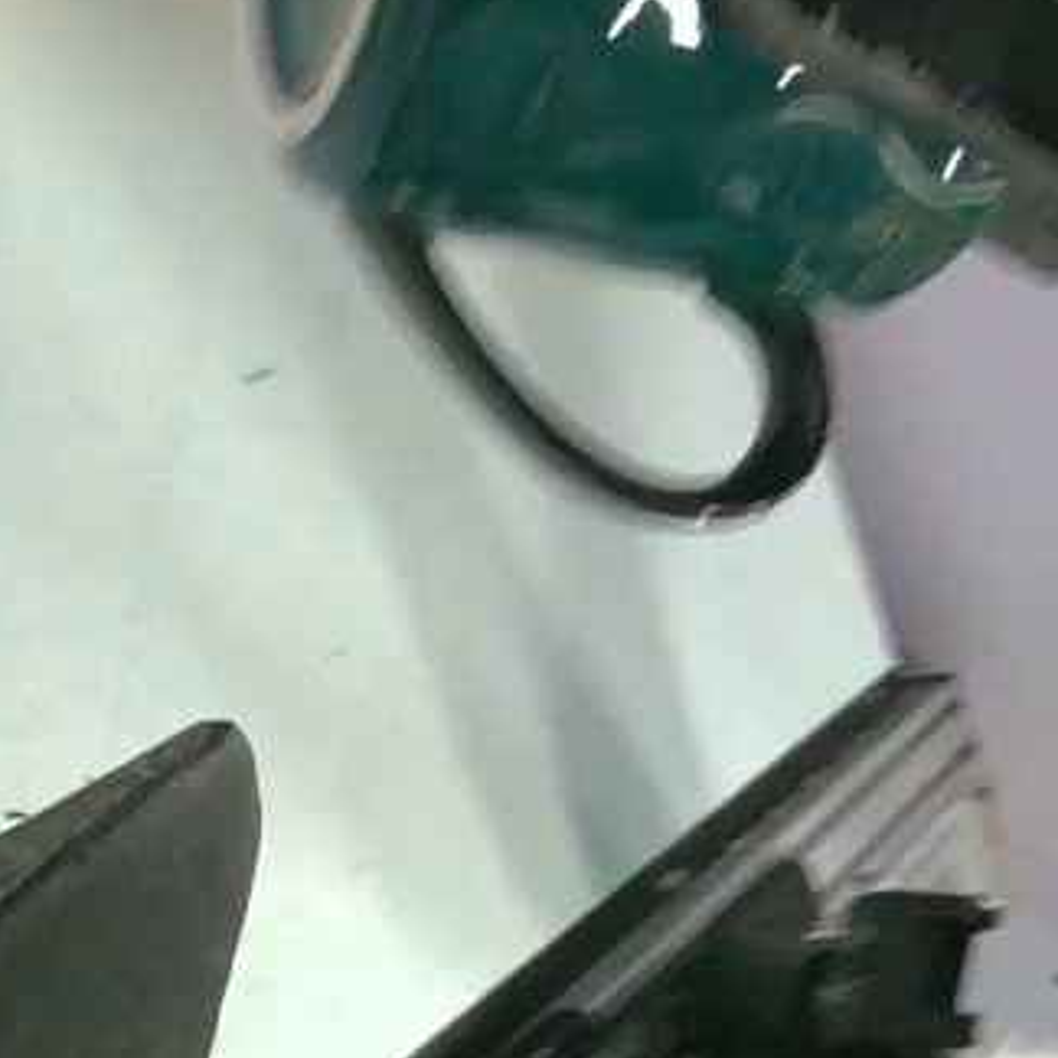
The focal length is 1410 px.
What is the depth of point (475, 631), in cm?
57.4
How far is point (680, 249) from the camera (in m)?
0.178
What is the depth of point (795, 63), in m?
0.151
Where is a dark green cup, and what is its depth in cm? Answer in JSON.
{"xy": [511, 80], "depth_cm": 15.1}
